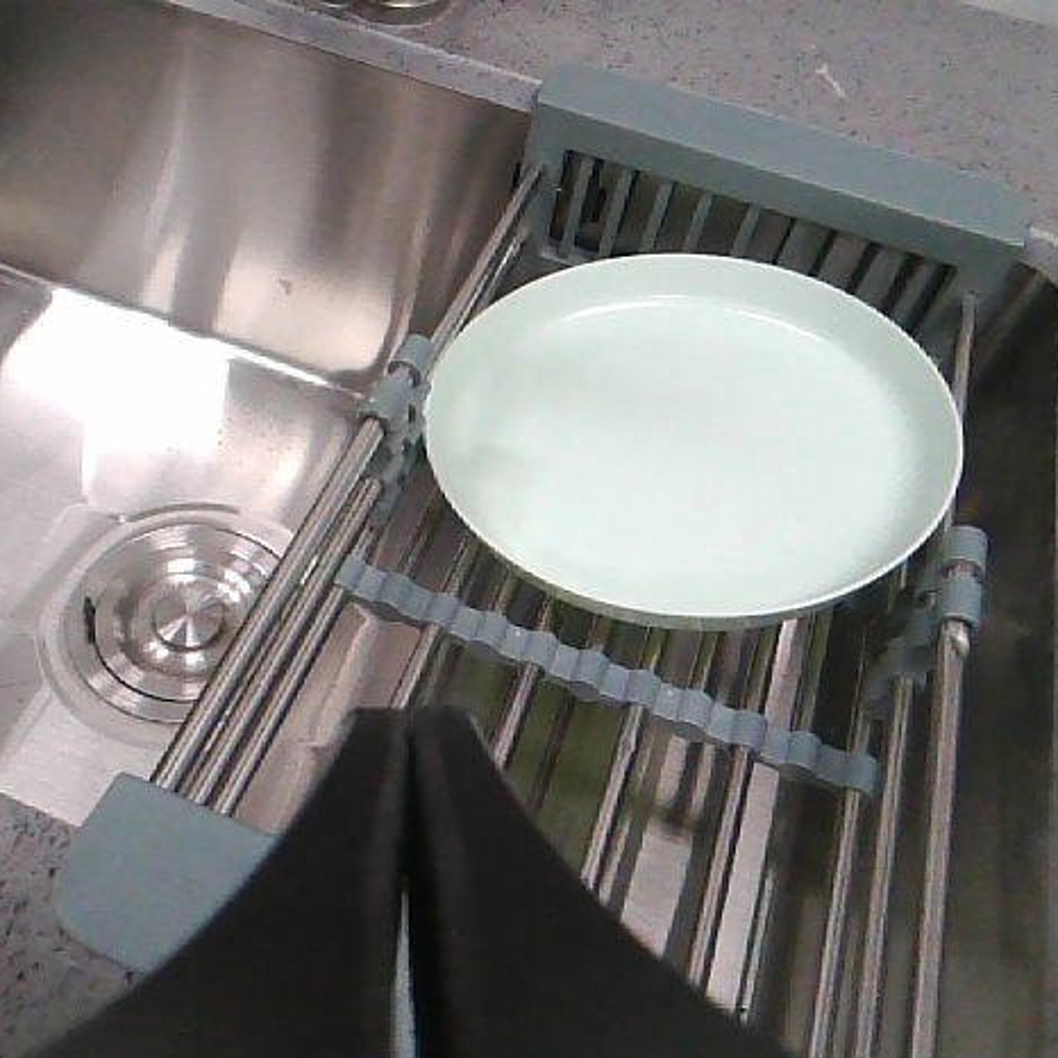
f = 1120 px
Question: Where is the pale mint-green plate at pixel (693, 434) relative to the round drain cover at pixel (162, 616) in the image, left or right?
Answer: right

Question: Is the pale mint-green plate at pixel (693, 434) small enough across to fit between gripper fingers set to 10 centimetres?
Answer: no

Question: which way does the pale mint-green plate at pixel (693, 434) move in the image to get to the round drain cover at pixel (162, 616), up or down?
Answer: down

